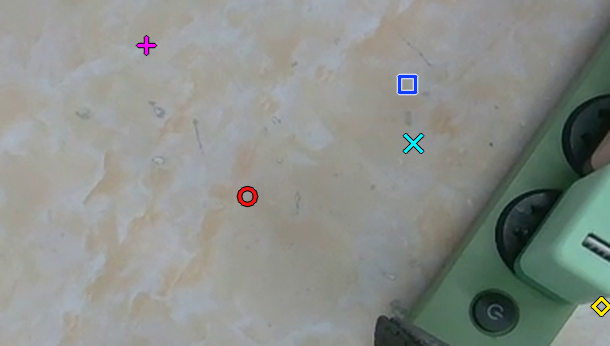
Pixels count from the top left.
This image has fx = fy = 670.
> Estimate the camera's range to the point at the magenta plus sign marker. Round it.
13in.
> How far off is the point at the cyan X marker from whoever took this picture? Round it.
12in.
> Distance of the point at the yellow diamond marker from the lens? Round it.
12in.
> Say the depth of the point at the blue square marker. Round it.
13in.
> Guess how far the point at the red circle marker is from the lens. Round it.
12in.
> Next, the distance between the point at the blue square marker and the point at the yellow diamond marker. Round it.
5in.
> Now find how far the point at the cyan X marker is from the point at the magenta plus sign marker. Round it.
5in.
